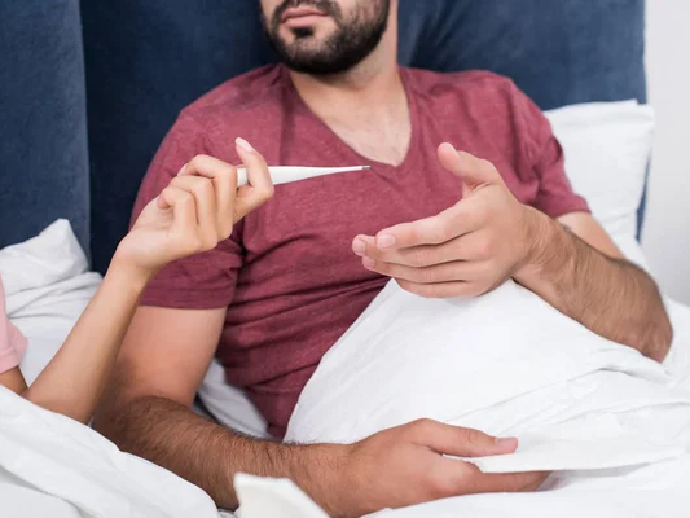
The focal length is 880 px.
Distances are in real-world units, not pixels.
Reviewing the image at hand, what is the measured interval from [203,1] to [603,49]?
758 mm

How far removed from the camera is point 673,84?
2130 mm

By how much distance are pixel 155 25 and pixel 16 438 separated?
0.82 metres

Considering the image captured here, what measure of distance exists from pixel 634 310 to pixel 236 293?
0.57 meters

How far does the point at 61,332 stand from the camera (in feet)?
3.91

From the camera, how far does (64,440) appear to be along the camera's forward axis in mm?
811

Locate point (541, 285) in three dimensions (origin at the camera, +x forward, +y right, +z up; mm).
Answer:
(1135, 253, -34)

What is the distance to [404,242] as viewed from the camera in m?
0.90

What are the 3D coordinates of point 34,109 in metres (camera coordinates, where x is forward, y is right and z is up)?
(1.24, -0.44, 0.21)

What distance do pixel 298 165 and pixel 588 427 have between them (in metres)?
0.55

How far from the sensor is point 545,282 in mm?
1135

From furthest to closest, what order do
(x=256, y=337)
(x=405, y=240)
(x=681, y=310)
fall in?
1. (x=681, y=310)
2. (x=256, y=337)
3. (x=405, y=240)

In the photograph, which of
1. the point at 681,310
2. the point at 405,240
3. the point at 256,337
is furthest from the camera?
the point at 681,310

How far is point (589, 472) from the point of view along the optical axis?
2.85 ft

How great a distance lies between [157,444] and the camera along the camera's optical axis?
1032 mm

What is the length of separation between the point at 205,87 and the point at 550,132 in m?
0.58

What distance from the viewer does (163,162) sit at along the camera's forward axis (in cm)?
120

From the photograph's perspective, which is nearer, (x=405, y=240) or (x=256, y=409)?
(x=405, y=240)

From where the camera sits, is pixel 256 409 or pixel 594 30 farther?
pixel 594 30

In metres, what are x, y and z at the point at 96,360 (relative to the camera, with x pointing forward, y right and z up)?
(0.90, -0.25, -0.10)

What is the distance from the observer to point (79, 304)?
125 cm

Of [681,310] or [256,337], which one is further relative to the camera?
[681,310]

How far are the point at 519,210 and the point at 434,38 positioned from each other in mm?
745
